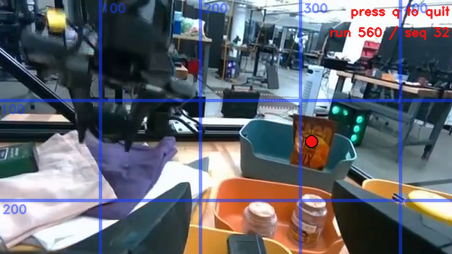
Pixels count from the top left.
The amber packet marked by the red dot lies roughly 403mm from the fingertips.
